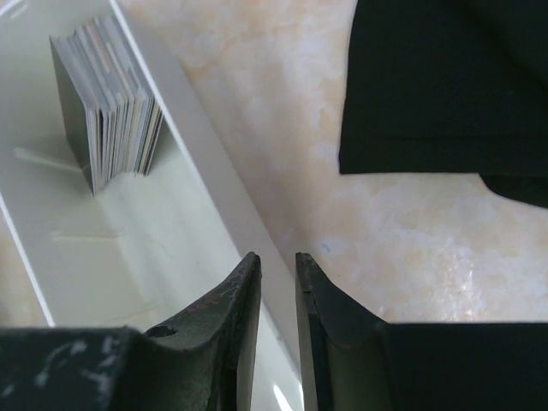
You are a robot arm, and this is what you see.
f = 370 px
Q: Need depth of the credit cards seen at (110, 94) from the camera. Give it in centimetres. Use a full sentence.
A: The distance between the camera and the credit cards seen at (110, 94) comes out to 19.0 cm.
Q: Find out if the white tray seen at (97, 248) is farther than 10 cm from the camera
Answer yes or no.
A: Yes.
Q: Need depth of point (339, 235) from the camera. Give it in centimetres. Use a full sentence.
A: In camera coordinates, point (339, 235) has a depth of 22.8 cm.
